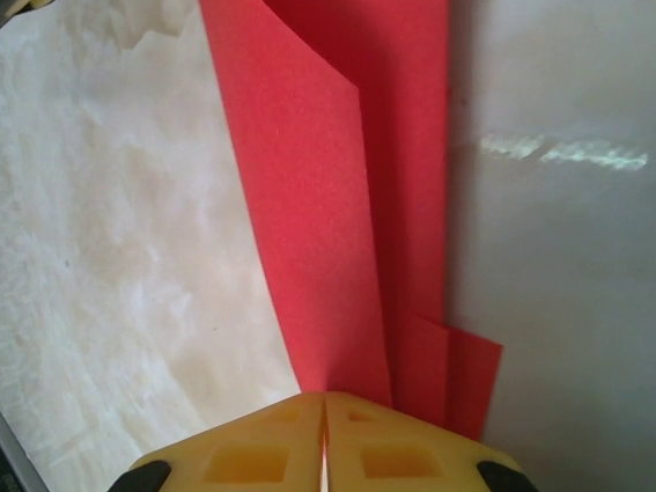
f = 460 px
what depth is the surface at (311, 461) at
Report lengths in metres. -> 0.064 metres, roughly.
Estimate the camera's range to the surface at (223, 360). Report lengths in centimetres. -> I'd estimate 12.9 centimetres.
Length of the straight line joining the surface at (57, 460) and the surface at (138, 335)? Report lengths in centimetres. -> That's roughly 17.1 centimetres.
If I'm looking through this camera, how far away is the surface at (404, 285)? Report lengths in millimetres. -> I'd say 79 millimetres.
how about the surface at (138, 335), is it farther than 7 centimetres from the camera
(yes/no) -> yes
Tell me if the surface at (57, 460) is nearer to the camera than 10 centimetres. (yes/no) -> no
